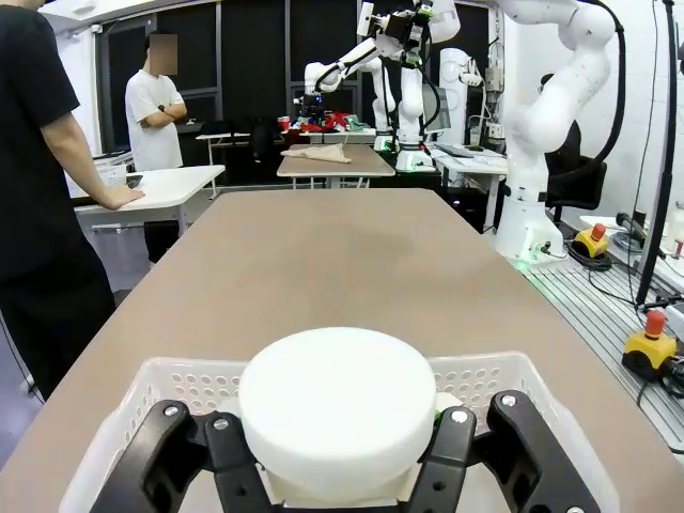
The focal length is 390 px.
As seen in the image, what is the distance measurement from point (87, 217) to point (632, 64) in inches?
134.47

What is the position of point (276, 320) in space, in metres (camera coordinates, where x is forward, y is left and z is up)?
(0.454, 0.077, -0.068)

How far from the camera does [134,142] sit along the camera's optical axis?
85.97 inches

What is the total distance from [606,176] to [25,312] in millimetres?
3609

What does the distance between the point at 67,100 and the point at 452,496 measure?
39.23 inches

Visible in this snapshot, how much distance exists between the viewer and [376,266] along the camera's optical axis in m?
0.59

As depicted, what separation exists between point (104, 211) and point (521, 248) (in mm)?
1192

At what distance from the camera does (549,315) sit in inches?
17.92

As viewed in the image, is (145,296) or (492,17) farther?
(492,17)

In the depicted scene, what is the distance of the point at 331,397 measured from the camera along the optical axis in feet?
0.31

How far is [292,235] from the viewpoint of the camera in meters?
0.72

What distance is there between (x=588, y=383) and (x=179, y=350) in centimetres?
43.8

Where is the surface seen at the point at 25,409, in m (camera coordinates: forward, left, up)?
(1.279, 1.481, -0.689)

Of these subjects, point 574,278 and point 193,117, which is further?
point 193,117

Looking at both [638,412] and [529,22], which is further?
[529,22]

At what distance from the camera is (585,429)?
276 mm

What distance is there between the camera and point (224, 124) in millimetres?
4234

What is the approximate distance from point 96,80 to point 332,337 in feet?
18.57

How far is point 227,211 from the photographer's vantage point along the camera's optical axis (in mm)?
882

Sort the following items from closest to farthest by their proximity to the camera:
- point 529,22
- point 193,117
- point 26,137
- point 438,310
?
point 438,310 → point 26,137 → point 529,22 → point 193,117

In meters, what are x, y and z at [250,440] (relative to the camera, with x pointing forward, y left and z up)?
(0.088, 0.023, -0.044)

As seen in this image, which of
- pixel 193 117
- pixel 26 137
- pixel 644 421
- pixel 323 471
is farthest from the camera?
pixel 193 117

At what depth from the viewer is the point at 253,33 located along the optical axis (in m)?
4.11
